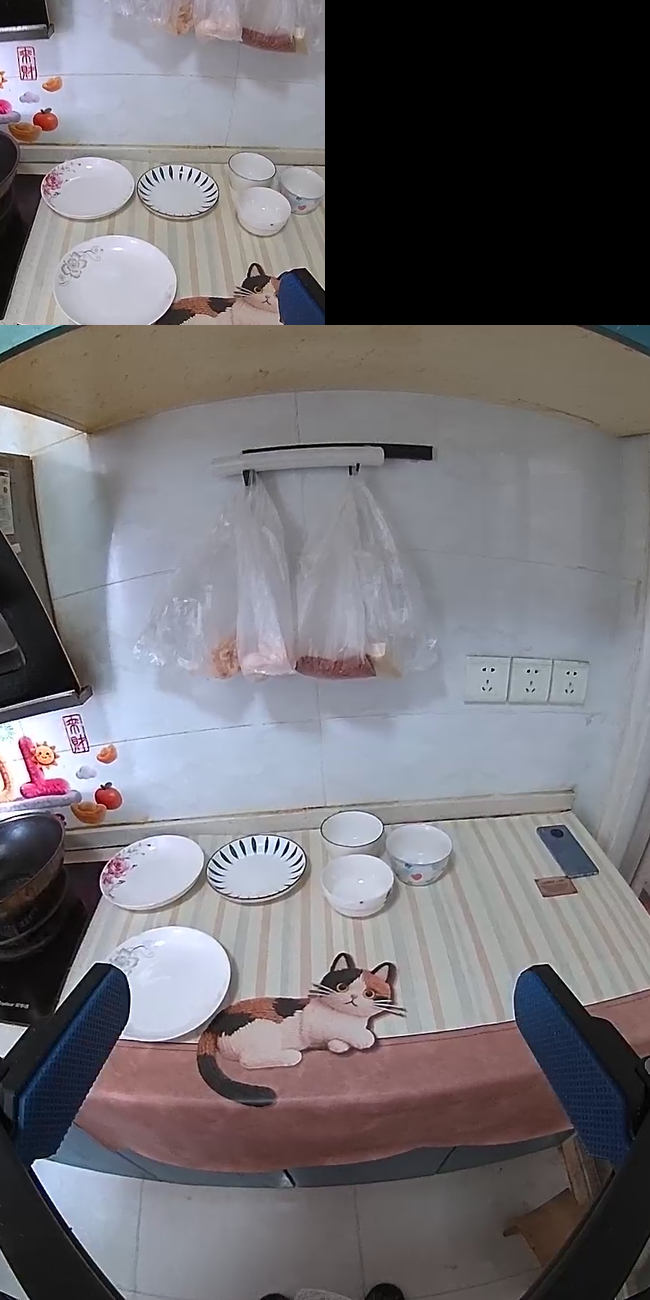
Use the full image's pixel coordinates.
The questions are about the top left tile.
For a two-finger grasp, how wide is the pink-flowered plate at (88, 187), in cm?
21.0 cm.

Distance of the white plate at (116, 283) from the lens, in cm?
62.2 cm.

What's the z-distance of the pink-flowered plate at (88, 187) from the camera, in cm?
84.1 cm.

